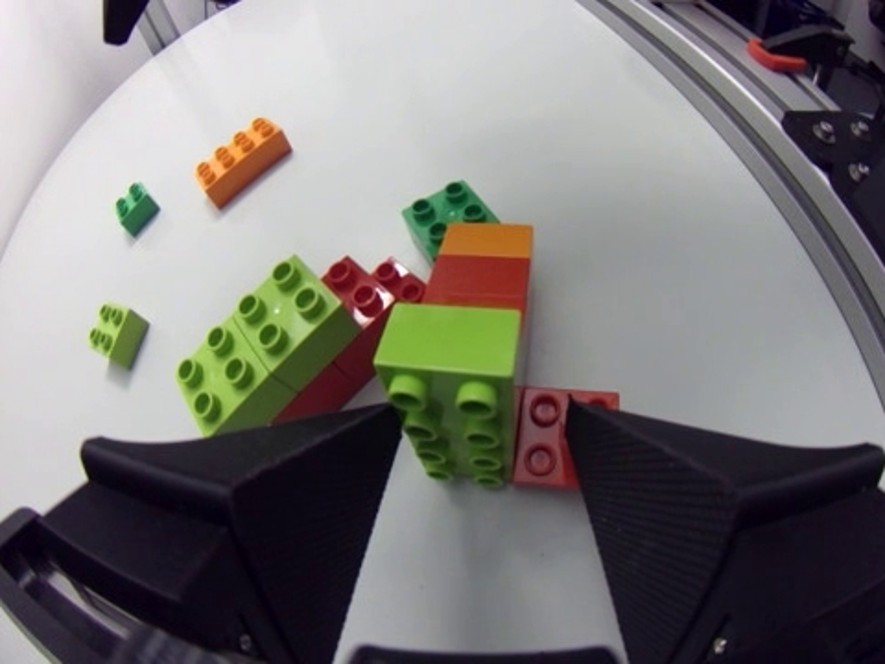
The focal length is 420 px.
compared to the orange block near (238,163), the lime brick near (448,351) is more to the right in this shot.
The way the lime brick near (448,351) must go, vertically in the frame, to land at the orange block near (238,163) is up.
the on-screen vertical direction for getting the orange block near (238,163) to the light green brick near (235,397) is down
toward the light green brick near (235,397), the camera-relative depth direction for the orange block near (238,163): closer
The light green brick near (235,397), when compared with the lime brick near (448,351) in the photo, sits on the left.
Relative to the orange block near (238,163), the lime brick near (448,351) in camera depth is closer.
